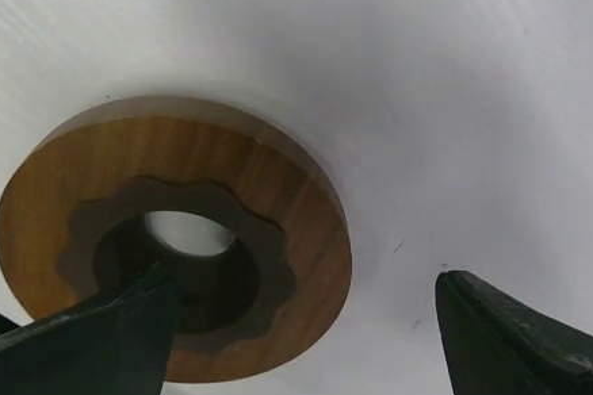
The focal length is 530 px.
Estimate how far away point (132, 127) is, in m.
0.125
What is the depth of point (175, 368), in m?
0.177
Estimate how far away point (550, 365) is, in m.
0.078
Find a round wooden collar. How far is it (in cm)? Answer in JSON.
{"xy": [130, 158], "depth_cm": 13.0}
